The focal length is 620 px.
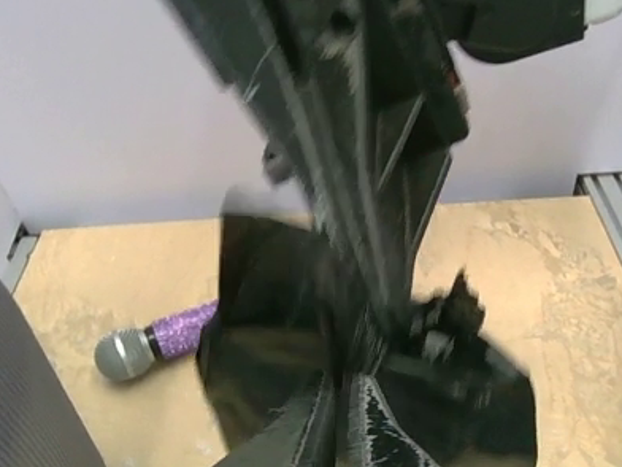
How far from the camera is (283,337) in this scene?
0.18 meters

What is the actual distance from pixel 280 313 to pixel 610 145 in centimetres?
71.1

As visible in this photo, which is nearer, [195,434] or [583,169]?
[195,434]

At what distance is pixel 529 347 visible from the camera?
0.61 m

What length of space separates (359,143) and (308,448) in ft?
0.31

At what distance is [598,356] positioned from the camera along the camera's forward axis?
1.928 feet

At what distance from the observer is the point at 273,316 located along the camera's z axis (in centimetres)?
18.5

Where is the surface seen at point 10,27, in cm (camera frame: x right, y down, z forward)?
(-31.0, -21.1, 69.1)

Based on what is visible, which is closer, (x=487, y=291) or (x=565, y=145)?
(x=487, y=291)

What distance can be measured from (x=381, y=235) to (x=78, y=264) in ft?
2.21

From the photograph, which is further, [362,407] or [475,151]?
[475,151]

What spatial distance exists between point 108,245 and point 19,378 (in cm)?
41.1

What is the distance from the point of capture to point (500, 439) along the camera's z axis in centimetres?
16.4

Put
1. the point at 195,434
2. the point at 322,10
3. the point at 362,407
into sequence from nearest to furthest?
the point at 362,407, the point at 322,10, the point at 195,434

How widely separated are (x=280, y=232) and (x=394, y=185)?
0.04 meters

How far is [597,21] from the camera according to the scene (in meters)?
0.27

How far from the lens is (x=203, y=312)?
2.095 ft

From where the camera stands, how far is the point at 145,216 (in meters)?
0.85

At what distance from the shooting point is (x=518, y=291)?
2.178ft

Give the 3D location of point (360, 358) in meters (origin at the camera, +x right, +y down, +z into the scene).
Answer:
(0.013, 0.033, 0.163)

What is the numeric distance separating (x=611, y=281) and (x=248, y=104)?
604 millimetres

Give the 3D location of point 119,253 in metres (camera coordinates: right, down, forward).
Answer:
(-0.230, 0.026, 0.778)

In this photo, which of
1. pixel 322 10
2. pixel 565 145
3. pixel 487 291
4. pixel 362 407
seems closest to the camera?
pixel 362 407
